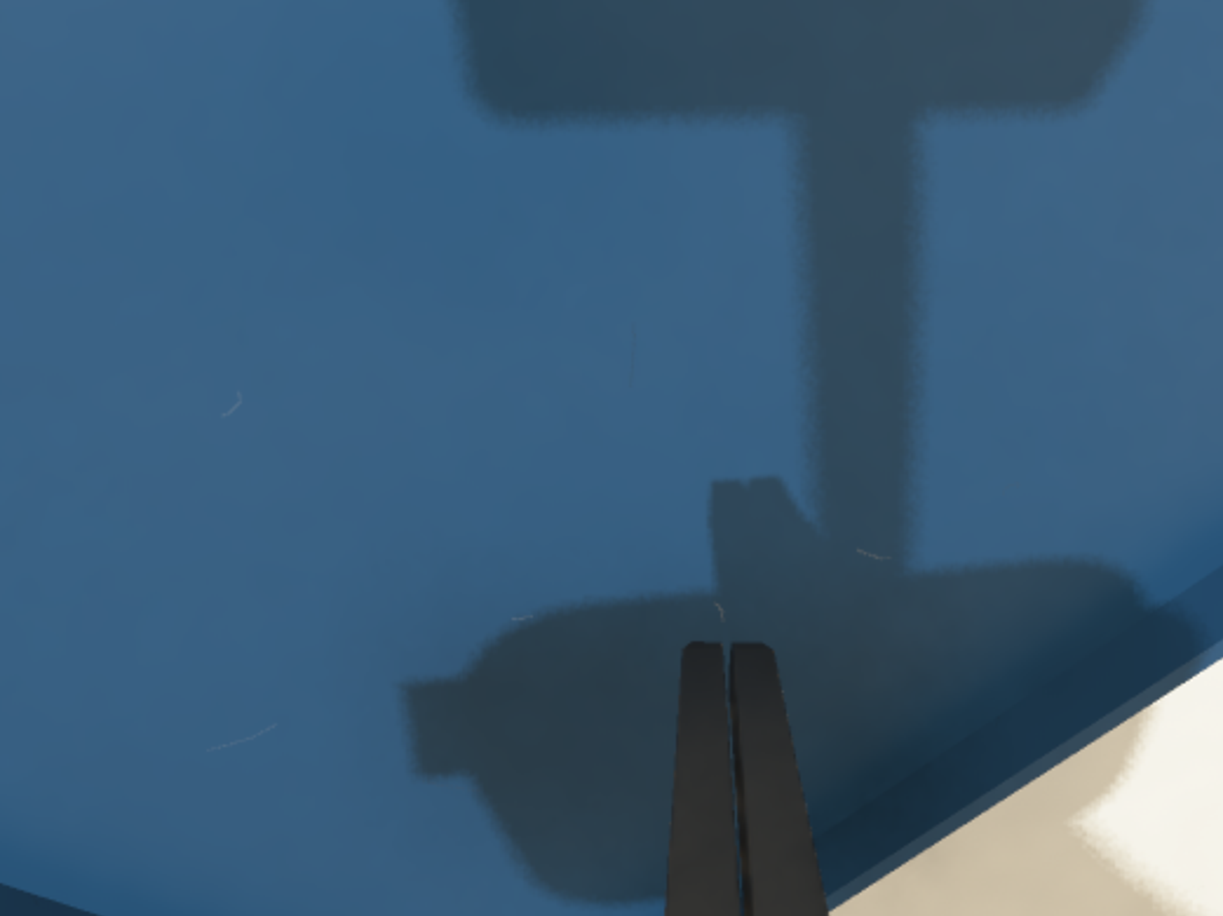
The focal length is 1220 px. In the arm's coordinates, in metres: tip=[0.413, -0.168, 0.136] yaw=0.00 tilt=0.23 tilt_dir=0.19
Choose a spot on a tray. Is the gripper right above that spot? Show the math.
Tray: at (550, 391)
Spot straight below the gripper: (633, 416)
Gap right in the picture: about -0.011 m
Gap up in the picture: about 0.006 m
Picture right, in the arm's axes = (cos(yaw), sin(yaw)) = (cos(0.00), sin(0.00)) = (1.000, 0.000)
Picture up, in the arm's axes = (-sin(yaw), cos(yaw)) = (0.000, 1.000)
Move = gap right * picture right + gap up * picture up = -0.011 * (1.000, 0.000) + 0.006 * (0.000, 1.000) = (-0.011, 0.006) m
Goal = tip + move = (0.413, -0.168) + (-0.011, 0.006) = (0.402, -0.162) m
Distance to move = sqrt((-0.011)^2 + 0.006^2) = 0.013 m
Lined up (within 0.02 m)? 0.013 < 0.02, so yes
